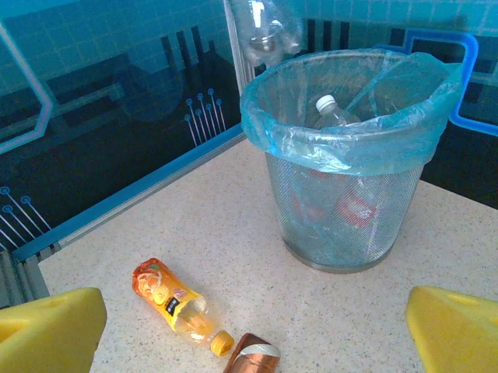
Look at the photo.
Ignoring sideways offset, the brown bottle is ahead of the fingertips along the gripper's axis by 6.9 in.
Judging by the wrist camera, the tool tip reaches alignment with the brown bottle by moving down.
